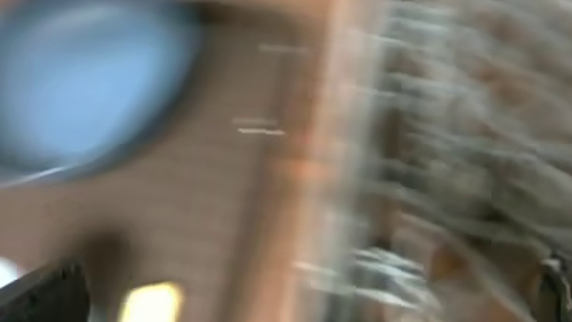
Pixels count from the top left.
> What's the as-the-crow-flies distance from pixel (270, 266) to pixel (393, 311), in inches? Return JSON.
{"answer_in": 3.3}
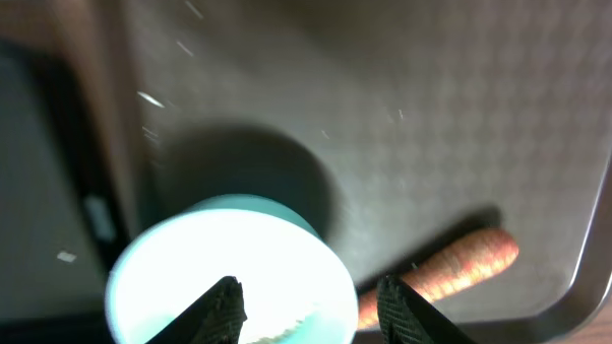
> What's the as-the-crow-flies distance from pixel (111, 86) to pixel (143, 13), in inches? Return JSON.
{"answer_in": 1.6}
